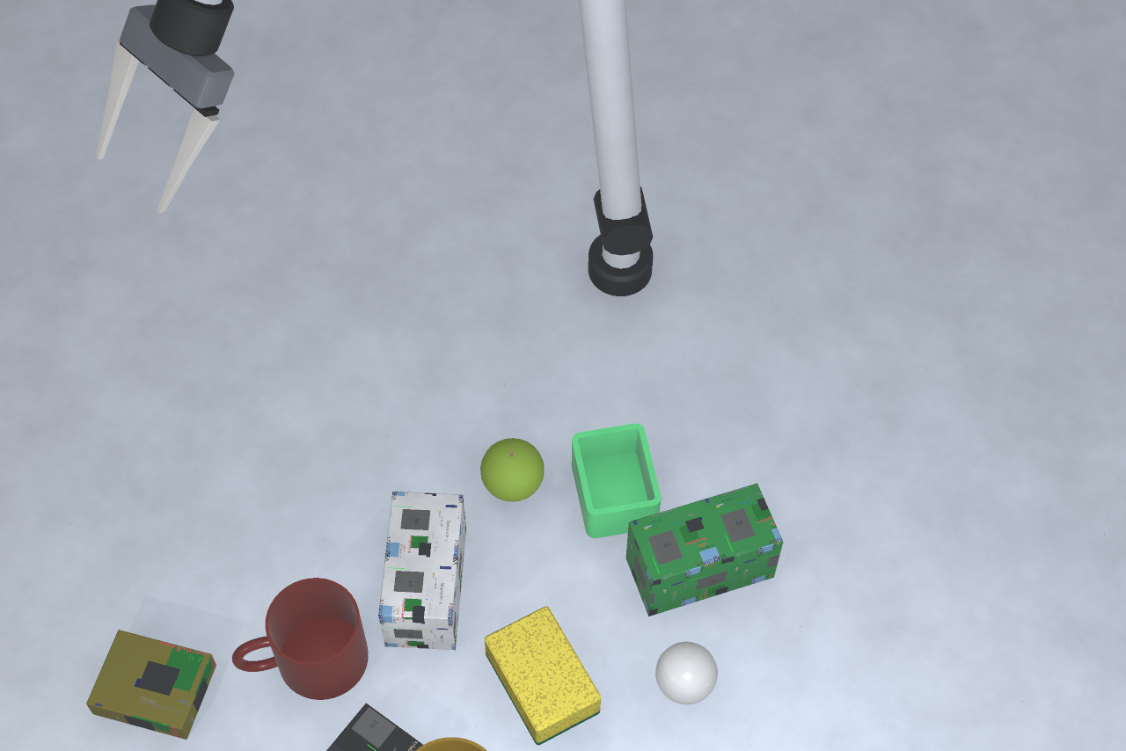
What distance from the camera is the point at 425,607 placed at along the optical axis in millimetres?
1564

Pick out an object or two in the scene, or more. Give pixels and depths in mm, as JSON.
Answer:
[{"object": "box", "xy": [423, 571], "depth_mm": 1583}, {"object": "sponge", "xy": [542, 675], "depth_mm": 1567}]

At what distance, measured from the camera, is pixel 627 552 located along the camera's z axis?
1653 mm

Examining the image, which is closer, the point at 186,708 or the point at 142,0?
the point at 186,708

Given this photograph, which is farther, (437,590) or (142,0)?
(142,0)

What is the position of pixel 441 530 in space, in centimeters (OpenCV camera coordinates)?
(-11.3, 14.4, 160.4)

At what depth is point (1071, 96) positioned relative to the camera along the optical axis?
1974mm

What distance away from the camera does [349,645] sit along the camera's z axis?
153.3 centimetres

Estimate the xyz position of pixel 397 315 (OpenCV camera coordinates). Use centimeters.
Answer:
(-17.4, -6.3, 181.6)

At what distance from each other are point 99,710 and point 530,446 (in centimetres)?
46.8

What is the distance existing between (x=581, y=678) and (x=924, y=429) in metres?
0.451

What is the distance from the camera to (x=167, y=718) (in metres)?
1.556

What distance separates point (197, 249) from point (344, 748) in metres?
0.597

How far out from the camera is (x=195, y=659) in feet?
5.201

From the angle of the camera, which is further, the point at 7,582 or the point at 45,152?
the point at 45,152

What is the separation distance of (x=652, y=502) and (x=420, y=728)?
0.302m

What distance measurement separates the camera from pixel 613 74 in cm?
154.1

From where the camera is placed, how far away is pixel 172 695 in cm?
156.8
